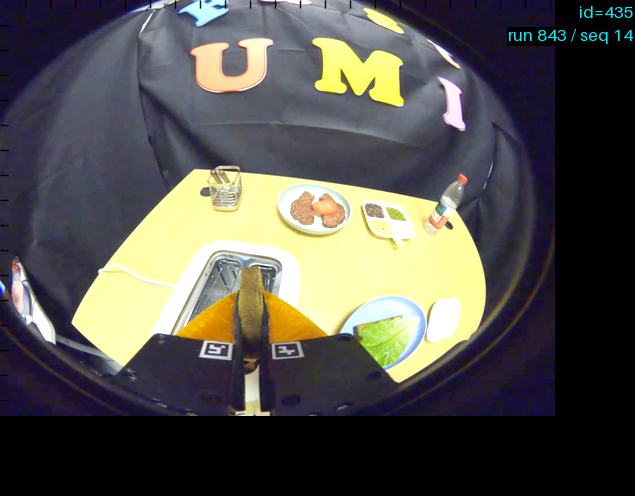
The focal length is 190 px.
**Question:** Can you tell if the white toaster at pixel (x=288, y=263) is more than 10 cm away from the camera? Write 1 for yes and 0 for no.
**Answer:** 1

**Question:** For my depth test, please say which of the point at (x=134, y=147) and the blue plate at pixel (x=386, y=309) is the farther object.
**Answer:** My answer is the point at (x=134, y=147).

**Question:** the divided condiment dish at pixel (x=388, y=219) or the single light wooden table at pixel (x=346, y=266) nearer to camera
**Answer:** The single light wooden table.

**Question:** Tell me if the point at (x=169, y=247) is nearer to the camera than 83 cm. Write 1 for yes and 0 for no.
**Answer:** 1

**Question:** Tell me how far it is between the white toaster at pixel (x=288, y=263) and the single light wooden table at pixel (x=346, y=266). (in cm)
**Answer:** Best guess: 23.8 cm.

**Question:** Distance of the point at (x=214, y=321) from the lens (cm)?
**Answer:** Depth: 8.6 cm.

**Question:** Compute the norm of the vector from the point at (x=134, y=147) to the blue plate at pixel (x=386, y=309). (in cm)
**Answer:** About 104.3 cm.

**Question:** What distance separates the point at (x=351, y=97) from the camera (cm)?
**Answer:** Somewhere near 53.5 cm.

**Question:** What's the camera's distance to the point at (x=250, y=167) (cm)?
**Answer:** Approximately 76.7 cm.

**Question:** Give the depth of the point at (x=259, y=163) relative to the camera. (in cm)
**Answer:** Roughly 75.1 cm.

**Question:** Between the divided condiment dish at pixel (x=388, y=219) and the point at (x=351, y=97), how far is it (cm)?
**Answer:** Estimated: 51.6 cm.

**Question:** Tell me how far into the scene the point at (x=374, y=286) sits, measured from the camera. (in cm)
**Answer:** Estimated at 31.6 cm.

